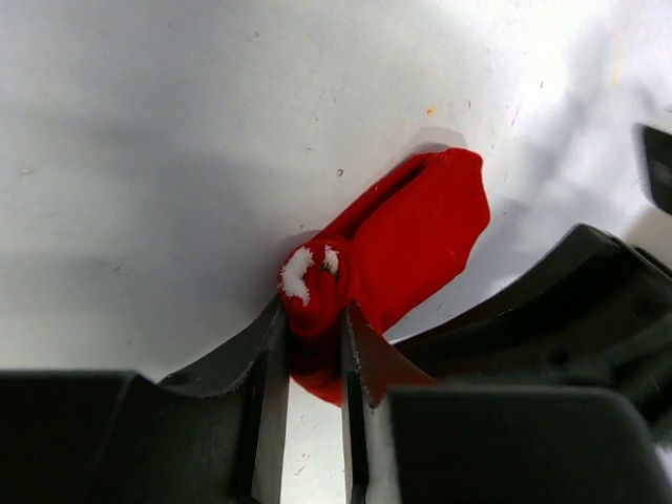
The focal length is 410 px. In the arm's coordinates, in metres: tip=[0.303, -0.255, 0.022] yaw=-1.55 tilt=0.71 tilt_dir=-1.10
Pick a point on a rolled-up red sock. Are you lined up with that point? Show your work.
Rolled-up red sock: at (402, 240)
Where the gripper would land if lowered straight down: (298, 285)
Error right in the picture ≈ 0.042 m
Error up in the picture ≈ 0.010 m
Picture right, in the arm's axes = (cos(yaw), sin(yaw)) = (cos(-1.55), sin(-1.55)) = (0.021, -1.000)
Picture up, in the arm's axes = (-sin(yaw), cos(yaw)) = (1.000, 0.021)
Move = error right · picture right + error up · picture up = 0.042 · (0.021, -1.000) + 0.010 · (1.000, 0.021) = (0.011, -0.042) m
Goal = tip + move = (0.303, -0.255) + (0.011, -0.042) = (0.314, -0.297) m
Length of the move = √(0.011² + (-0.042)²) = 0.043 m
Lined up (within 0.02 m)? 0.043 ≥ 0.02, so no
